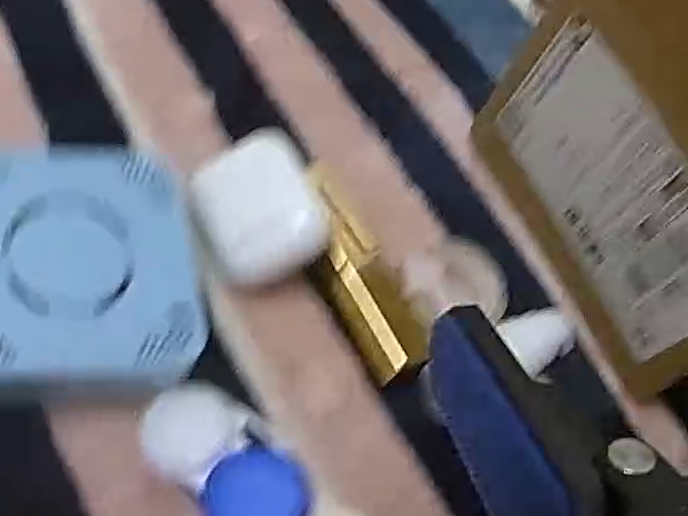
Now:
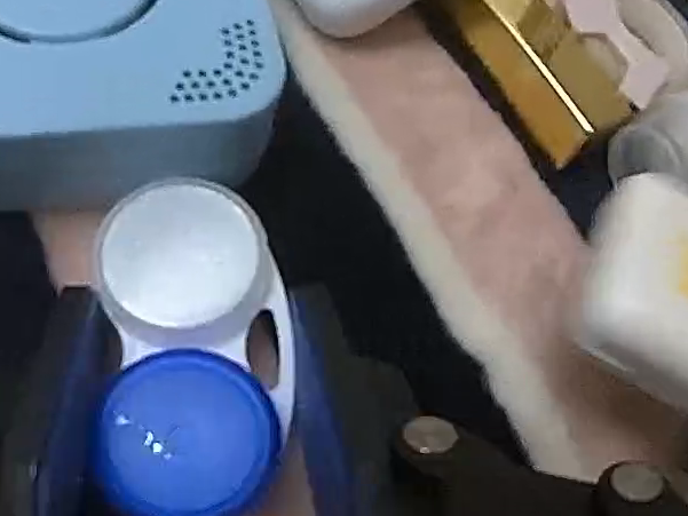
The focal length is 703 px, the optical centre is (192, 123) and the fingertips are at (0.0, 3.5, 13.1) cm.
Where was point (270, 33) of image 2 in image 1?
[198, 307]
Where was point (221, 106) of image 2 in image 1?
[167, 360]
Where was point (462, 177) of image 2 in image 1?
[317, 390]
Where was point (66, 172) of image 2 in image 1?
[69, 389]
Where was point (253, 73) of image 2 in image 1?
[187, 339]
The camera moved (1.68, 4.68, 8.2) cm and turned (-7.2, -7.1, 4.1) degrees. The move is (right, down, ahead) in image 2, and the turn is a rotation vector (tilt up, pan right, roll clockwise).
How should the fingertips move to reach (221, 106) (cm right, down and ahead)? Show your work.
Same point in image 1: (167, 360)
Lens distortion: too large to triangulate
Depth by eye ≈ 12.1 cm
Right of the camera = (x - centre x) × depth / focal length = (221 - 192) × 12.1 / 703 = 0.5 cm
Down from the camera = (y - centre y) × depth / focal length = (106 - 123) × 12.1 / 703 = -0.3 cm
From the fingertips = (right, down, depth) - fingertips = (0.5, -0.3, 12.1) - (0.0, 3.5, 13.1) = (0.5, -3.8, -1.0) cm
Between the fingers? no
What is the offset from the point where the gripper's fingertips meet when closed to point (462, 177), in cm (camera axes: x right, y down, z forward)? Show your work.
Same point in image 1: (317, 390)
Lens distortion: too large to triangulate
Depth by eye ≈ 14.5 cm
Right of the camera ≈ 5.9 cm
Down from the camera ≈ 1.2 cm
From the fingertips = (right, down, depth) - fingertips = (5.9, 1.2, 14.5) - (0.0, 3.5, 13.1) = (5.9, -2.3, 1.4) cm
Between the fingers? no
